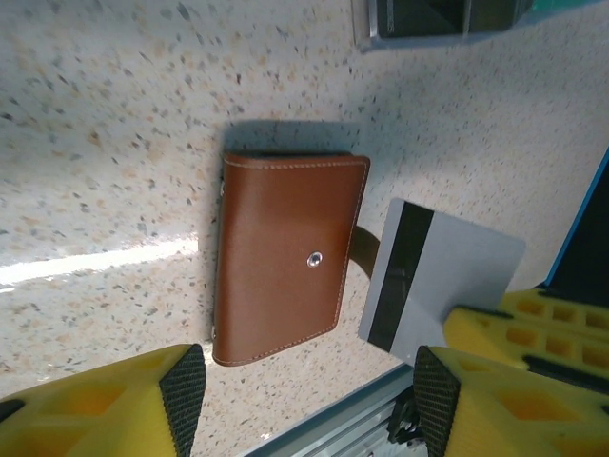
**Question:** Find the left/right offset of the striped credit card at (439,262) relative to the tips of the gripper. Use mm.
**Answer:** 54 mm to the right

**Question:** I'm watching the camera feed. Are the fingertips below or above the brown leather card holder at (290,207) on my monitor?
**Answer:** below

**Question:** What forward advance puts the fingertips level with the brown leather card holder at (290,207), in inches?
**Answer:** 3.2 in

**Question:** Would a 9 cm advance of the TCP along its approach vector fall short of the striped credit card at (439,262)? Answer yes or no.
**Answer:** no

